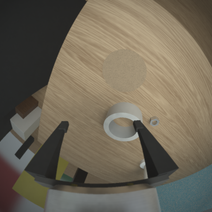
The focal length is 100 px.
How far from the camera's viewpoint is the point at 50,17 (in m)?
0.375

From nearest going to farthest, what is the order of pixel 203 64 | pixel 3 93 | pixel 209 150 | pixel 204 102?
pixel 203 64 → pixel 204 102 → pixel 209 150 → pixel 3 93

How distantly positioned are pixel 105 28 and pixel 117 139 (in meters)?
0.293

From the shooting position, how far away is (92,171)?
617 mm

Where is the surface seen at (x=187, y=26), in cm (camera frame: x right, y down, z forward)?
(67.2, -63.8, 47.6)

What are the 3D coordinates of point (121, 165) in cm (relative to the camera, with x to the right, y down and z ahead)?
(8.4, 30.8, 47.4)

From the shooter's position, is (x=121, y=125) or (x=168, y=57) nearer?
(x=168, y=57)

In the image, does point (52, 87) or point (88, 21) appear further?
point (52, 87)

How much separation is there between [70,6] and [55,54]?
429 millimetres

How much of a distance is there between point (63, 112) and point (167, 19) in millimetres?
413

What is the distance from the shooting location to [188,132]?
274 mm

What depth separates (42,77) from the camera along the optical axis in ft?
2.593

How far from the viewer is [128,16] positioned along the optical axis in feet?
0.519

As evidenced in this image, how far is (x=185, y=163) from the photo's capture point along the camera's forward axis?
37.4 cm

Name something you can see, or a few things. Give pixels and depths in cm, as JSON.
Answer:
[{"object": "nut", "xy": [154, 123], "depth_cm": 28.0}]

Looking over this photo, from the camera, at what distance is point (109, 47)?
0.680 ft

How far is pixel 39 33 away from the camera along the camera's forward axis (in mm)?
405

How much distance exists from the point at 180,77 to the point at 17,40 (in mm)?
673
